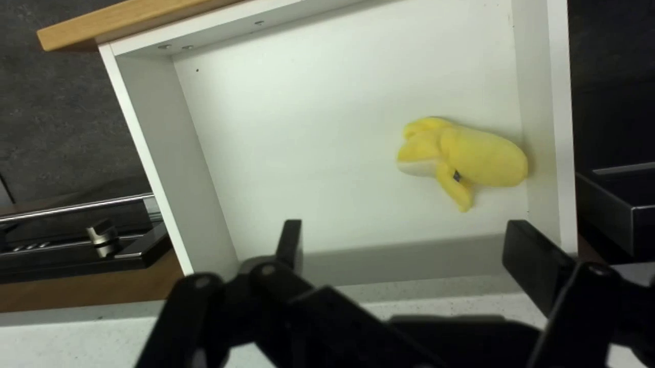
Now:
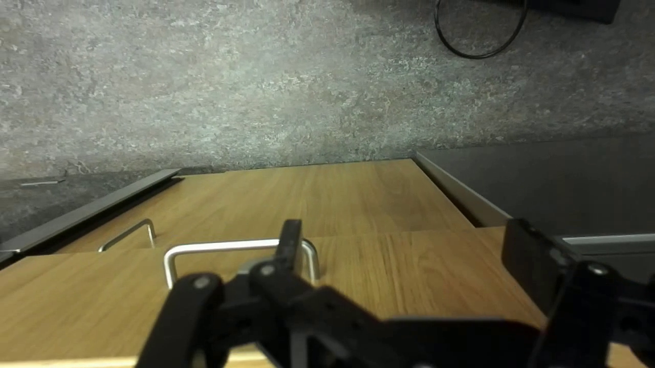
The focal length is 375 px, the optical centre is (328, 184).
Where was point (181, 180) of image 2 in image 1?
hidden
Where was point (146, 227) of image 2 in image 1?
hidden
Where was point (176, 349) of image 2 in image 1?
on the gripper
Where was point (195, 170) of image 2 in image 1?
hidden
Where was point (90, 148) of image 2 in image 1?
hidden
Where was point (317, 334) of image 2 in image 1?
on the gripper
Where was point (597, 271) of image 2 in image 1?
on the gripper
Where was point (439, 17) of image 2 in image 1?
out of view
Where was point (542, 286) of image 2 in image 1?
on the gripper
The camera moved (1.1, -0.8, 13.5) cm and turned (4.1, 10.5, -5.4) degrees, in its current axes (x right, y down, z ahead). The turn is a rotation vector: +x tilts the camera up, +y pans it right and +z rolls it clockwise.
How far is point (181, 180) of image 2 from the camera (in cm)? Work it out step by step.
Match in image 1: hidden, so can't triangulate
Estimated depth ≈ 88.3 cm
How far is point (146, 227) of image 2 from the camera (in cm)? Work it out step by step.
Match in image 1: hidden, so can't triangulate
Estimated depth ≈ 51.9 cm
